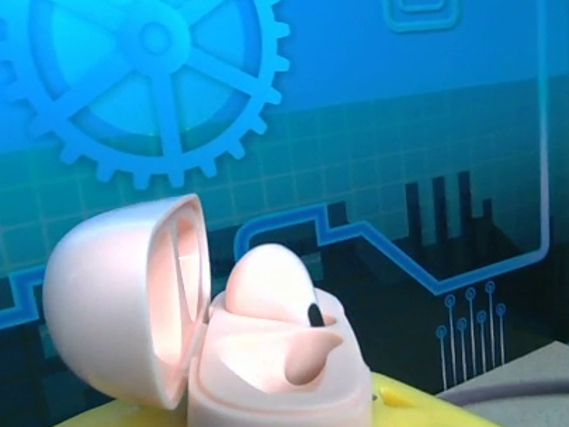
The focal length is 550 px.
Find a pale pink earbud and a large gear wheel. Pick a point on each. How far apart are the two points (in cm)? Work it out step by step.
Pale pink earbud: at (271, 284), depth ≈ 8.1 cm
Large gear wheel: at (149, 27), depth ≈ 52.1 cm
Difference across the image ≈ 21.5 cm
Depth difference = 52.1 - 8.1 = 44.0 cm
Total distance = sqrt(difference across the image^2 + depth difference^2) = sqrt(21.5^2 + 44.0^2) = 49.0 cm
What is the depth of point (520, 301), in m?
0.79
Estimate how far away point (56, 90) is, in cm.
49.3
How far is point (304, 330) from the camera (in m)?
0.07
